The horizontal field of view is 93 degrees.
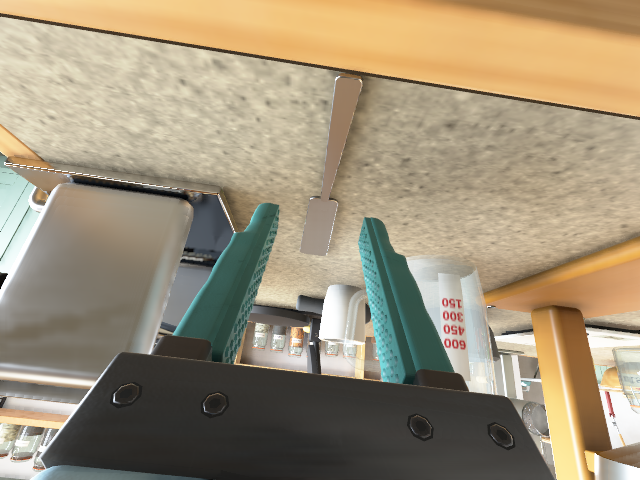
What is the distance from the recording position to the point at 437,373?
0.08 metres

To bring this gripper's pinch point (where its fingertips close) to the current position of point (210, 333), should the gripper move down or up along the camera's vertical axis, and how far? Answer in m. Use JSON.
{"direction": "down", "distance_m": 0.033}

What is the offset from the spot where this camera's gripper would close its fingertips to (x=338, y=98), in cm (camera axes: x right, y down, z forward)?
(0.8, -5.4, -3.4)

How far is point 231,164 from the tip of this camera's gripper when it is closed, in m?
0.07

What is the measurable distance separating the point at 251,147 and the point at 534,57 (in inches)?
5.35

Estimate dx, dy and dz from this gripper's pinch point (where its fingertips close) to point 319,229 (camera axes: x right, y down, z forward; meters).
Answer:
(0.000, 0.000, 0.096)

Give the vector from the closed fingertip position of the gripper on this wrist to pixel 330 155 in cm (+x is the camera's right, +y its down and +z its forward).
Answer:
(0.6, -3.9, 0.3)

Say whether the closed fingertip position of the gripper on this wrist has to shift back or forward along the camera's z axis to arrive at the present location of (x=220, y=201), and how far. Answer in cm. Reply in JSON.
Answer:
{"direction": "forward", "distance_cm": 5.7}

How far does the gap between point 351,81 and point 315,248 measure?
0.20m

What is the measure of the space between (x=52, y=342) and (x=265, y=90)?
18.6 cm

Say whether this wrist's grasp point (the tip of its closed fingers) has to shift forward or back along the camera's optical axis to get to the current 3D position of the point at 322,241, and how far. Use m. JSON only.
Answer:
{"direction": "forward", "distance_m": 0.121}

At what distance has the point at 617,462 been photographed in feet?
0.77

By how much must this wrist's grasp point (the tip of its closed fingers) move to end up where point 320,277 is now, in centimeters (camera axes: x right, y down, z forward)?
(0.1, 6.0, 24.7)

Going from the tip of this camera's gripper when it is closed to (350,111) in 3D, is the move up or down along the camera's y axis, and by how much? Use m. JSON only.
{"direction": "up", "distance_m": 0.051}

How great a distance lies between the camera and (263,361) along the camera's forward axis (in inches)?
82.26

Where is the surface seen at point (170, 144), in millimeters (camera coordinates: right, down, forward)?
(-90, -57, 182)

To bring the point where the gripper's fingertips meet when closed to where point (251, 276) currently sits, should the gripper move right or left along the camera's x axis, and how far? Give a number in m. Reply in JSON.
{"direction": "left", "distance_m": 0.024}

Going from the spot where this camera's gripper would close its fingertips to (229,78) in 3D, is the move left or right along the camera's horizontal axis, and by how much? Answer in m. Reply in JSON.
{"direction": "left", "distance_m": 0.040}

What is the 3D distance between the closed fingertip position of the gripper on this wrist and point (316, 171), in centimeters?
4.1

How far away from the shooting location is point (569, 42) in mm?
105
